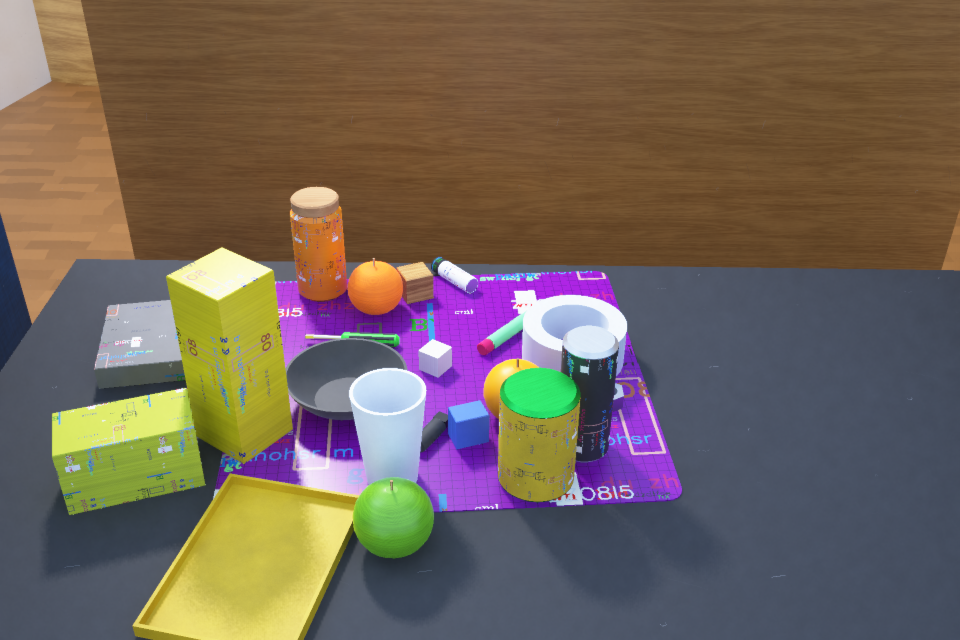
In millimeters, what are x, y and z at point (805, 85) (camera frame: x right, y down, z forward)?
(456, -329, 1423)

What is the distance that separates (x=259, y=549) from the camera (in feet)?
2.974

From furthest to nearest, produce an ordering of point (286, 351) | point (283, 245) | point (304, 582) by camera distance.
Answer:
point (283, 245), point (286, 351), point (304, 582)

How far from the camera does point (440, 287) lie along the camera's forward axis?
1.283 meters

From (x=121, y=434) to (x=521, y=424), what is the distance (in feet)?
1.203

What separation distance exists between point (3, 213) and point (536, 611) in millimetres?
2947

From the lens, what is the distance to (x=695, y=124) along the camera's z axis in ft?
4.781

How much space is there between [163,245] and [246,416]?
68.6 cm

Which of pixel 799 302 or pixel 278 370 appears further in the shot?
pixel 799 302

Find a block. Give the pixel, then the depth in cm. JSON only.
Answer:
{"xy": [435, 358], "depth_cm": 111.3}

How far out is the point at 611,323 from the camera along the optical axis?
113.2 cm

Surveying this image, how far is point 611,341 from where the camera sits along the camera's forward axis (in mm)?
952

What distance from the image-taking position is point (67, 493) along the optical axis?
0.932m

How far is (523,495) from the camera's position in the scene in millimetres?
956

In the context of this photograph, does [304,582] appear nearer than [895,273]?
Yes

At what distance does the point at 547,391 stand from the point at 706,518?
7.63 inches

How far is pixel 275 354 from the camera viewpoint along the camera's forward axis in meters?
0.986

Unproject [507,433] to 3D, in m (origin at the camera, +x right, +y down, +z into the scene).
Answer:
(0.025, 0.104, 0.931)

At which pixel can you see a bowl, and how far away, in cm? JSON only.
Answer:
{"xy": [335, 373], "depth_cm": 111.7}
